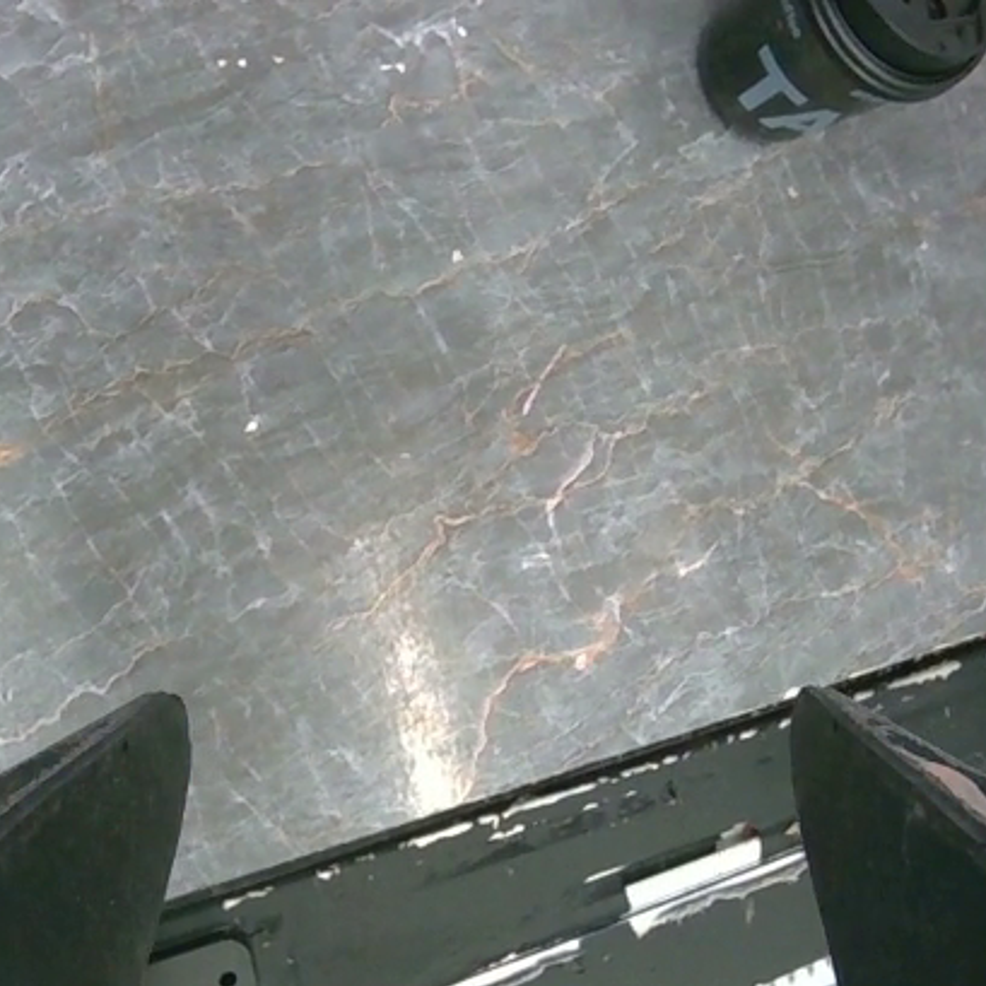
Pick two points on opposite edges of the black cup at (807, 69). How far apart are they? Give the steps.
Physical size ≈ 11.2 cm
Edge pixels: (700, 69), (970, 69)
Apparent size = 970 − 700 = 270 px
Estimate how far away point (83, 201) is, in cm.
35.9
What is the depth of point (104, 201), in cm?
36.1
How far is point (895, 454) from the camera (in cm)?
49.7
